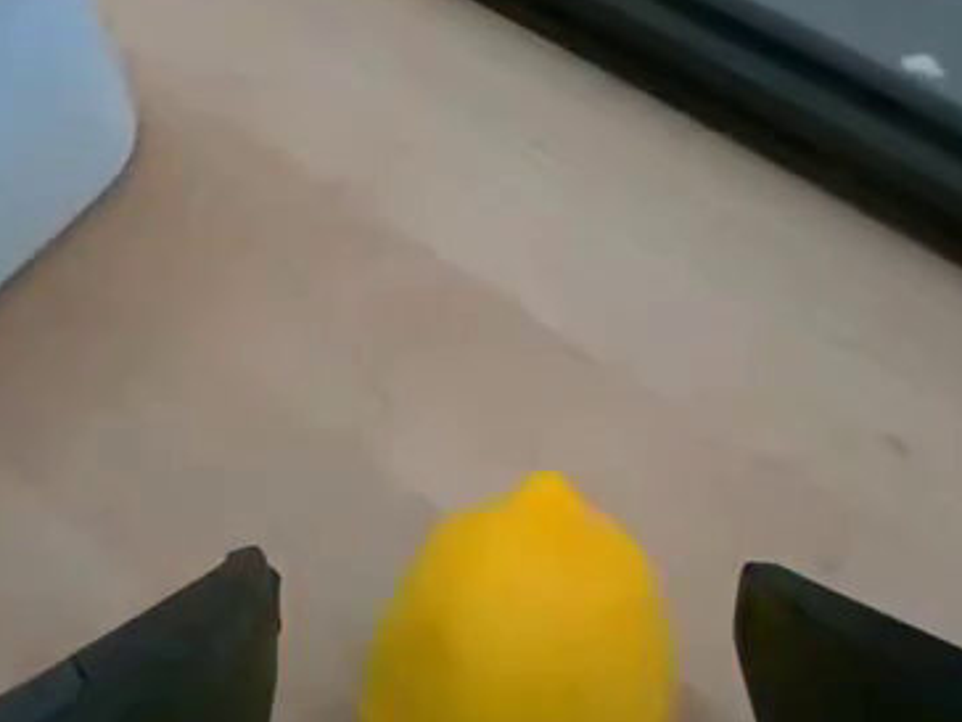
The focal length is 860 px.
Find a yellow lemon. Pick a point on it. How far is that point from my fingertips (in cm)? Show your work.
Where the fingertips would meet: pixel (526, 589), depth ≈ 10.9 cm
Yellow lemon: pixel (521, 678), depth ≈ 11.7 cm
Ahead = object depth − fingertip depth = 11.7 − 10.9 = 0.8 cm
Right of the fingertips ≈ 0.0 cm
Down from the fingertips ≈ 1.3 cm
Distance = √(ahead² + right² + down²) = √(0.8² + 0.0² + 1.3²) = 1.5 cm
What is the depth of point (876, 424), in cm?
17.2
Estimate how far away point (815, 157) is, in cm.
18.7
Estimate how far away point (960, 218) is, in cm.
17.2
